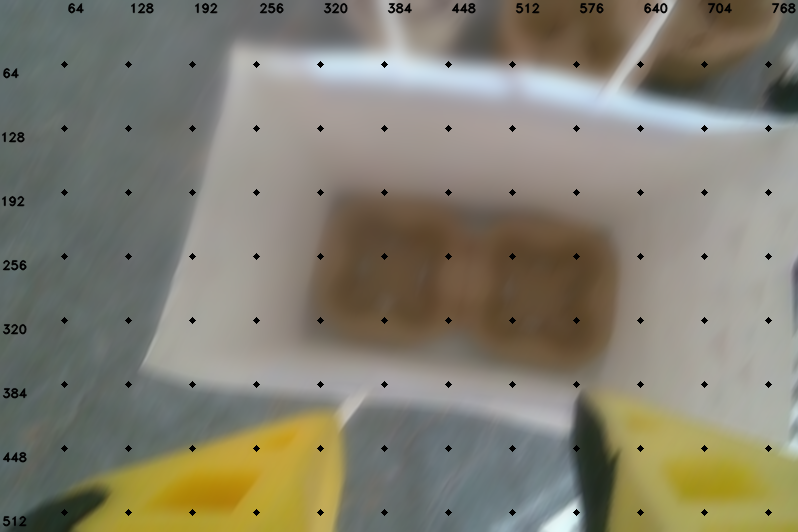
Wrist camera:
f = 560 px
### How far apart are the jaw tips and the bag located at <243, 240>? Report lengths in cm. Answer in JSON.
{"answer_cm": 16.0}

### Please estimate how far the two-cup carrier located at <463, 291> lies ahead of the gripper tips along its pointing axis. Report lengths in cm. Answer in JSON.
{"answer_cm": 27.5}

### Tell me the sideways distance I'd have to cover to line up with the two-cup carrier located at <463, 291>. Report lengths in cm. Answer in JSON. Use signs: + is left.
{"left_cm": -0.4}

